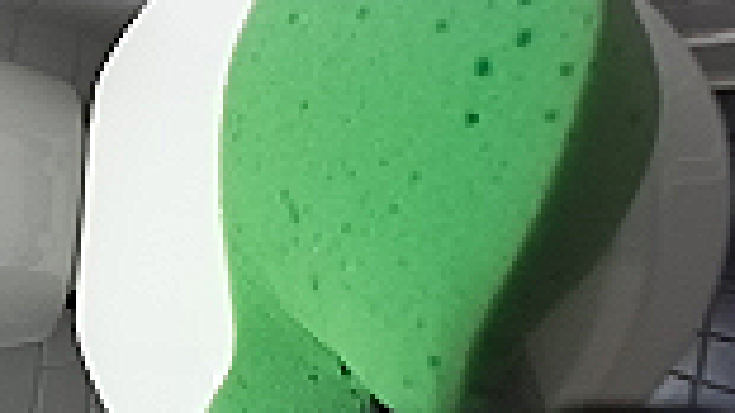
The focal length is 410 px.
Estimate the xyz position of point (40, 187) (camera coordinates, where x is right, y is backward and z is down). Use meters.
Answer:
(-0.367, -0.442, -0.021)

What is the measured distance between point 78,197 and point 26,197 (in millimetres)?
50

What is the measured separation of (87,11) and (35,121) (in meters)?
0.169

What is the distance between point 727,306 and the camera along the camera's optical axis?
0.433 metres

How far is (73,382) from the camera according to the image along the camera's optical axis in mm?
648

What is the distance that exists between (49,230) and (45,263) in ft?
0.126

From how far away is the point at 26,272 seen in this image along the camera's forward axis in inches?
17.31

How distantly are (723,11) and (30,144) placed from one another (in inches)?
26.17

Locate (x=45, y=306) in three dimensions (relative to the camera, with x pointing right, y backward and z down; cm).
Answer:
(-37.8, -46.0, 11.7)

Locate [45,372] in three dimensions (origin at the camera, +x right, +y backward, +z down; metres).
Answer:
(-0.507, -0.616, 0.262)

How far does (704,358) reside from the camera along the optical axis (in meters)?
0.440

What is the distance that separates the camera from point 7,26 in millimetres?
535

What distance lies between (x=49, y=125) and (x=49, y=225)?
0.114 meters

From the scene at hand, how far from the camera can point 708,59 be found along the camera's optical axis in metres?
0.394

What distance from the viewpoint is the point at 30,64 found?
1.826 ft

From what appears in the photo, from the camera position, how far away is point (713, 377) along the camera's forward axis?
43.5 centimetres

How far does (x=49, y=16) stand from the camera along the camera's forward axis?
53.9cm

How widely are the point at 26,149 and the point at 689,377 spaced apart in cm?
75.1
